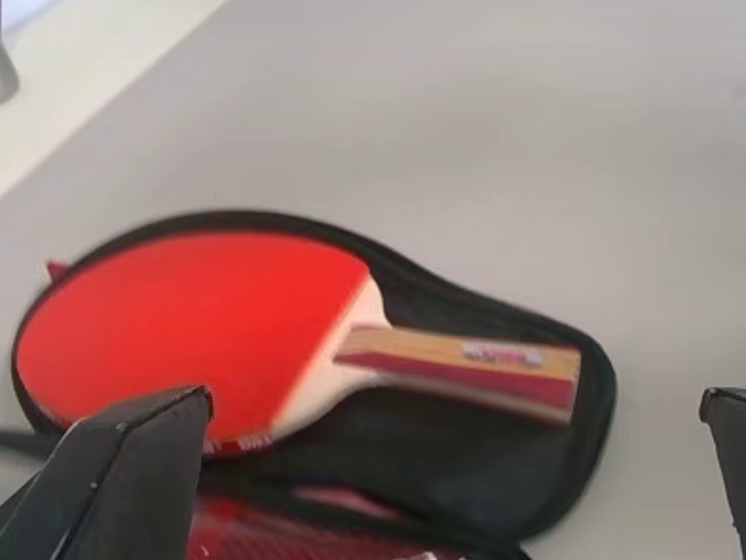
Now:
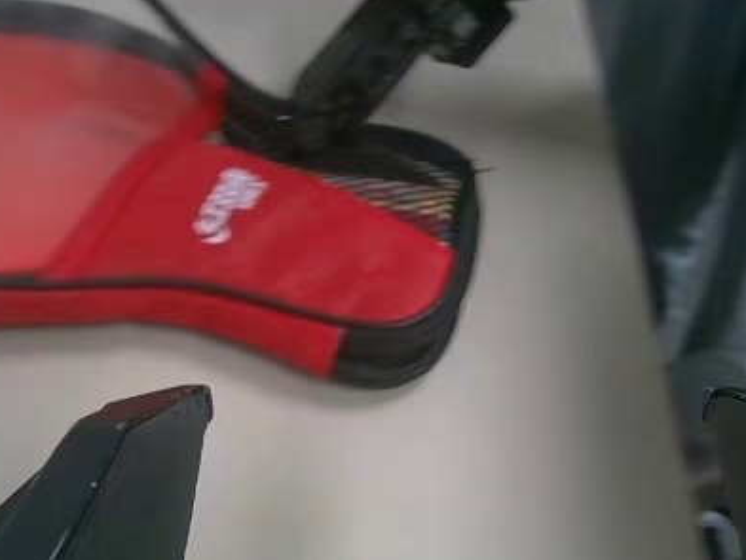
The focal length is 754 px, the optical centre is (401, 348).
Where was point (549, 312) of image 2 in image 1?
out of view
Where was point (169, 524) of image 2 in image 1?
on the gripper
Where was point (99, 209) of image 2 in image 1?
out of view
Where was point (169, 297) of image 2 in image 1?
out of view
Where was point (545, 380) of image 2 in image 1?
out of view
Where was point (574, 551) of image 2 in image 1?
out of view
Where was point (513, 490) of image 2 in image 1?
out of view
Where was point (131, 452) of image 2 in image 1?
on the gripper
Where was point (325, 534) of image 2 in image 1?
out of view
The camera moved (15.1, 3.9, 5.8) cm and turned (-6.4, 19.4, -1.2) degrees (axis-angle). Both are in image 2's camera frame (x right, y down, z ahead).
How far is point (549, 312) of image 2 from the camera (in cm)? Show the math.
In image 1: out of view, so can't triangulate
Depth by eye: about 27.2 cm
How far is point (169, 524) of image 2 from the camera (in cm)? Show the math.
In image 1: it moves with the camera, so can't triangulate
Depth by eye: about 8.5 cm
